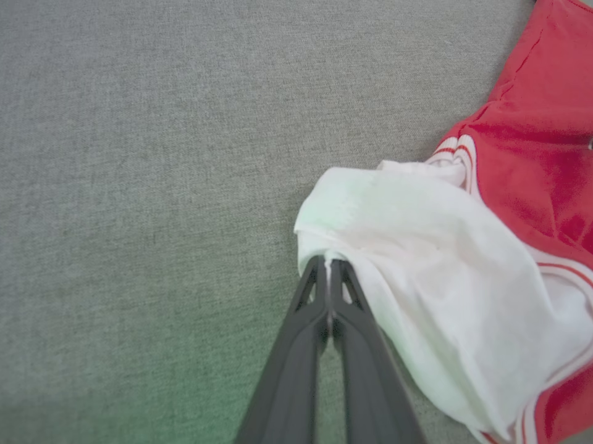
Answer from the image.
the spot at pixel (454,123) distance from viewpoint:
147 millimeters
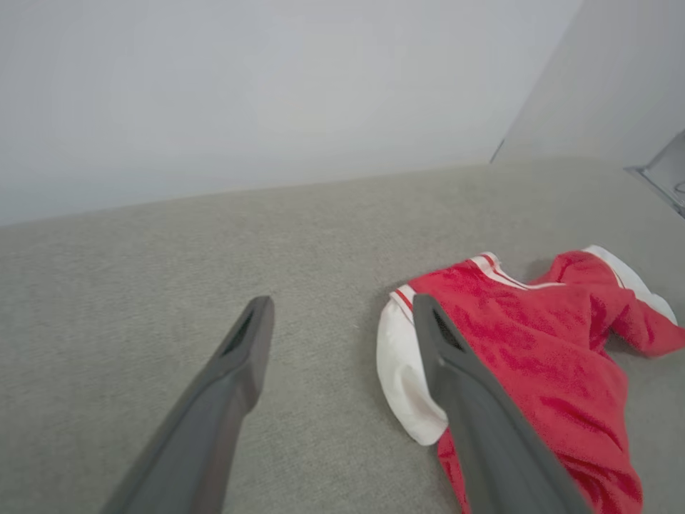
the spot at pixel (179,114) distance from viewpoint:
415 millimeters
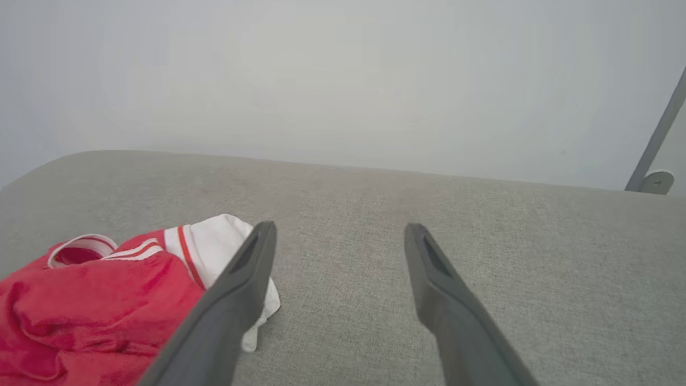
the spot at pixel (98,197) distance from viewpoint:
402 millimeters
